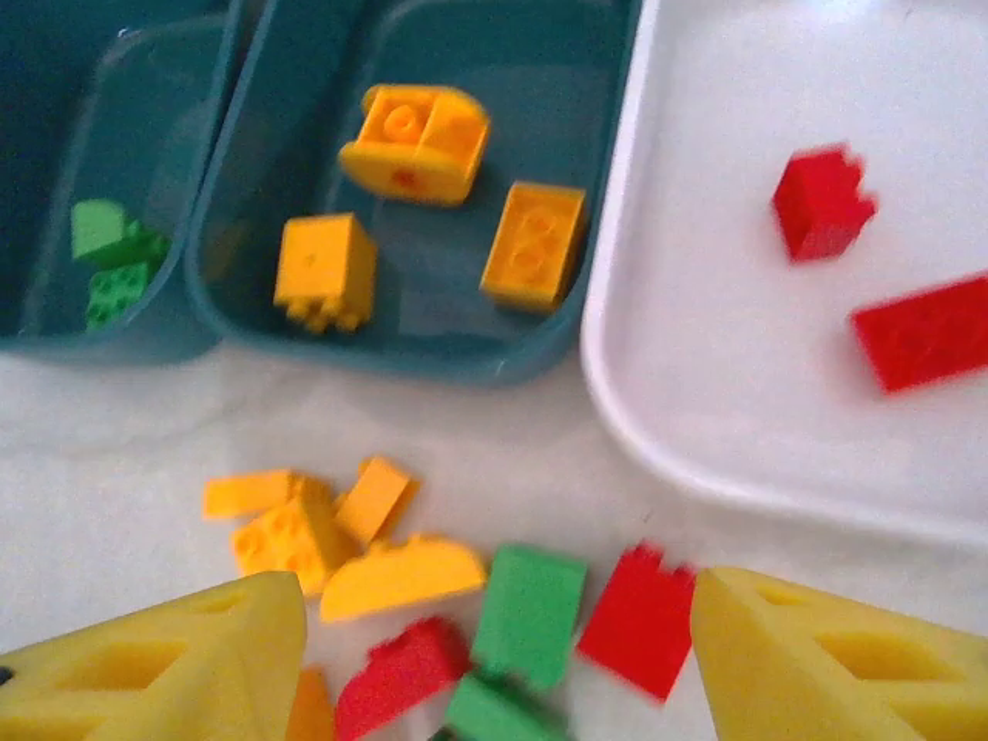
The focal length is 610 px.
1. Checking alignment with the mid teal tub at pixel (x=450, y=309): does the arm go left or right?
left
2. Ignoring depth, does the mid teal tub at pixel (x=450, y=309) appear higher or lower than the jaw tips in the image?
higher
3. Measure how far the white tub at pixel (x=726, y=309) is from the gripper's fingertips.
0.19m
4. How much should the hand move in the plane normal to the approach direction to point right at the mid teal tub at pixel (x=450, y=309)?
left: 0.02m, down: 0.02m
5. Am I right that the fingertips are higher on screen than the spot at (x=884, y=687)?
yes
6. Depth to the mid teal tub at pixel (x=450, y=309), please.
0.27m
